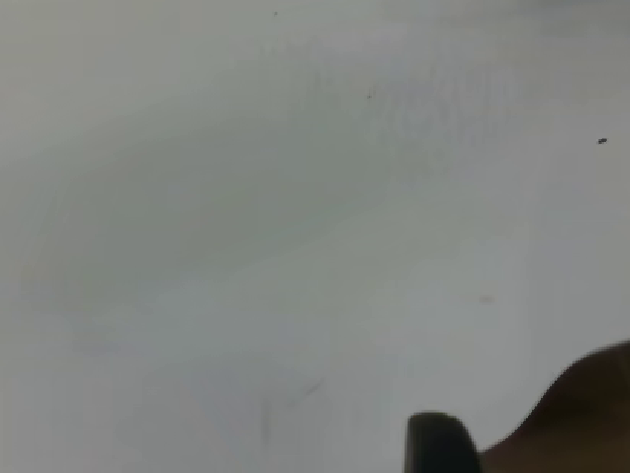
Along the camera's viewing axis, the table at x=170, y=195 is 17in out.
Measured in 3D, the distance from the table at x=170, y=195 to the spot at x=597, y=311 is 8in.
The camera is separated from the spot at x=597, y=311 by 16in.
Seen from the camera, the spot at x=54, y=283 lies at a depth of 16in.
The distance between the lens and the spot at x=121, y=158 is 17in.
The z-distance from the camera to the spot at x=522, y=55 is 17in.
